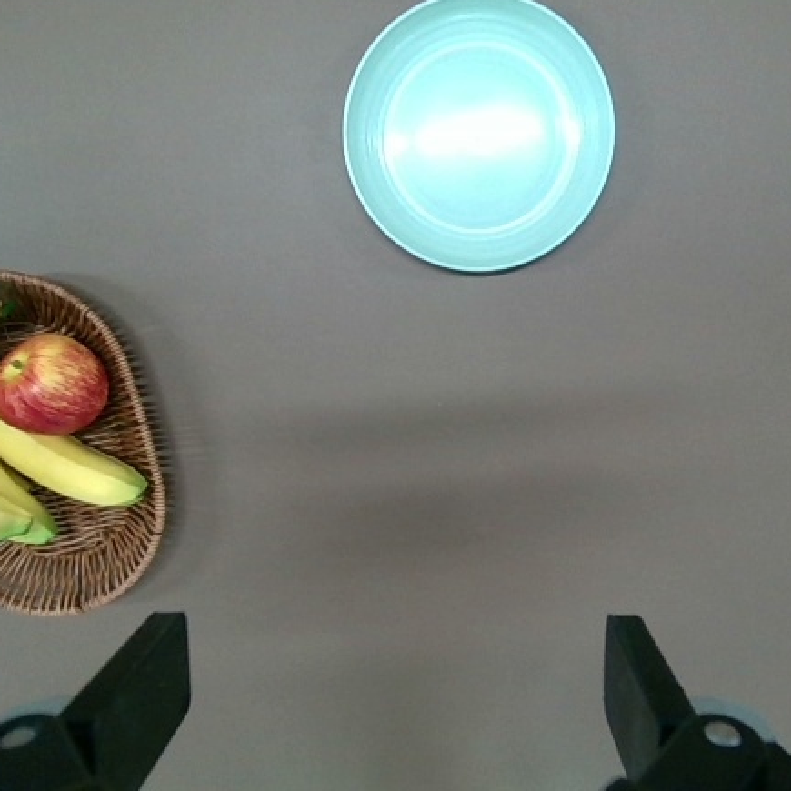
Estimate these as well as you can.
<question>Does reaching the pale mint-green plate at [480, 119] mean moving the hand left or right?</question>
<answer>right</answer>
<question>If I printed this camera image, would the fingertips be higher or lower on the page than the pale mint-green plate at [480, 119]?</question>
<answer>lower</answer>
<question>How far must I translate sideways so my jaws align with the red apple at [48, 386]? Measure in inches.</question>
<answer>10.6 inches to the left</answer>
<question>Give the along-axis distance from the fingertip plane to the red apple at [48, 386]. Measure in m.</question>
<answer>around 0.333 metres</answer>
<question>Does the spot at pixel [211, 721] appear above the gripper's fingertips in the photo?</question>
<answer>no</answer>
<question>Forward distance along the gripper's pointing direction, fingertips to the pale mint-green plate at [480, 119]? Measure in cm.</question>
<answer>around 38.2 centimetres</answer>
